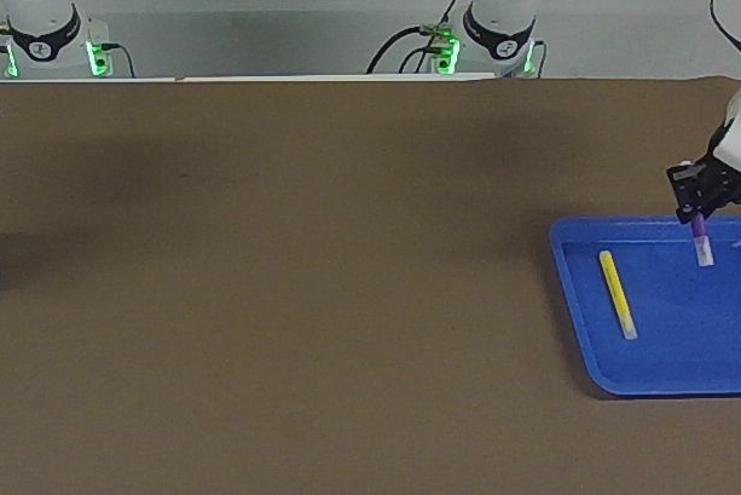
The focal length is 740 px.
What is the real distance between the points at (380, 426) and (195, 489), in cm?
23.3
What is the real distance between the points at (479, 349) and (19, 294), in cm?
61.6
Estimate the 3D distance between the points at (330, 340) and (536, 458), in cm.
28.4
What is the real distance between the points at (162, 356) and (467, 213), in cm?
48.9
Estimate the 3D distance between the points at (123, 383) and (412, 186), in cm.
50.9
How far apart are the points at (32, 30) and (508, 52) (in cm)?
83.3
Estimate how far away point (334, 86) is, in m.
1.242
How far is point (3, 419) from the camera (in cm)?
90.2
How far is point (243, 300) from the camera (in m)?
1.002
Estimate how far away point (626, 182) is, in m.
1.130
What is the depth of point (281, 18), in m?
1.939
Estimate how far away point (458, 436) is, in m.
0.900
